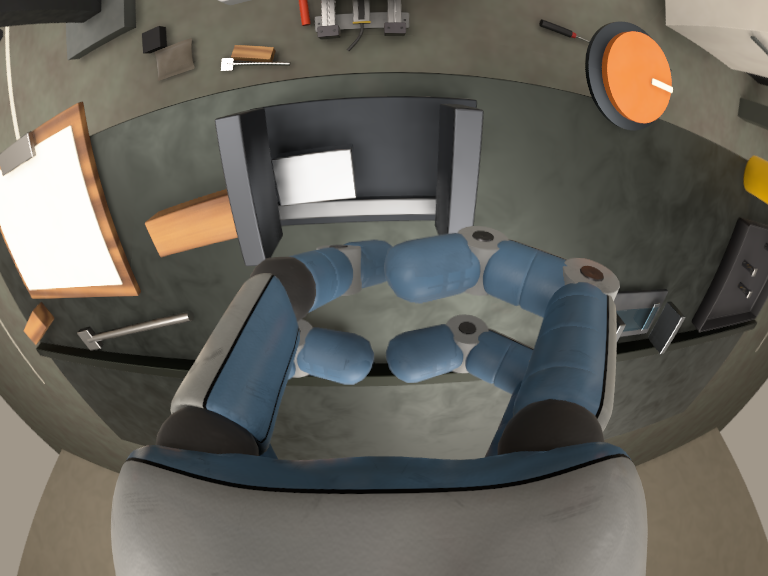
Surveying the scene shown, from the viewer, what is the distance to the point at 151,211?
13.09 inches

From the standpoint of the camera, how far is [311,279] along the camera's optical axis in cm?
8.4

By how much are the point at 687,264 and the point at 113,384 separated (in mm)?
1236

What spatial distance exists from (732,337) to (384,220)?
107.4cm

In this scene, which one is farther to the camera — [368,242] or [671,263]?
[671,263]

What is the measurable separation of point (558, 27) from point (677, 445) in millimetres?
6801

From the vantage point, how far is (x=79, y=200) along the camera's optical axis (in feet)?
0.963

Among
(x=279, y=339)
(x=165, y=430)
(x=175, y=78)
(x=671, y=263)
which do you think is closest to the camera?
(x=165, y=430)

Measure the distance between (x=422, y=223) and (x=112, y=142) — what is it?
1.339 feet

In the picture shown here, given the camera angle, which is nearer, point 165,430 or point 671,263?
point 165,430

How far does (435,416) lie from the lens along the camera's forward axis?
59.1 cm

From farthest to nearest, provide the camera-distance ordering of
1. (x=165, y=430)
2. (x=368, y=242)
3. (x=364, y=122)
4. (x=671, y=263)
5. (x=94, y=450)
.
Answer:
(x=94, y=450) > (x=671, y=263) > (x=364, y=122) > (x=368, y=242) > (x=165, y=430)

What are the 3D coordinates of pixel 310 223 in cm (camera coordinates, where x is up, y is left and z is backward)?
(6.9, 7.9, -33.4)

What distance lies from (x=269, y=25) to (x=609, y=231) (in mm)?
1181

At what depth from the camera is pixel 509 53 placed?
88.0 centimetres

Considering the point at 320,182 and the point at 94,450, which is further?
the point at 94,450

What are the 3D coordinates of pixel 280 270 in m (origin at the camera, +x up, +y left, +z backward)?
(0.004, 0.026, -0.078)

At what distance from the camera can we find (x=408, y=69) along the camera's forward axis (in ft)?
3.060

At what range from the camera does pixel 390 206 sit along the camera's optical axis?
316mm

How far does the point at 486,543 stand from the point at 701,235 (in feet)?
2.123

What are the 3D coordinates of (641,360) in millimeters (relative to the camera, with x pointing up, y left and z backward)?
(-159, -566, -538)

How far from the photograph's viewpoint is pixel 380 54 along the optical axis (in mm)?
900

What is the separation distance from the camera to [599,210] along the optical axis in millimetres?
346
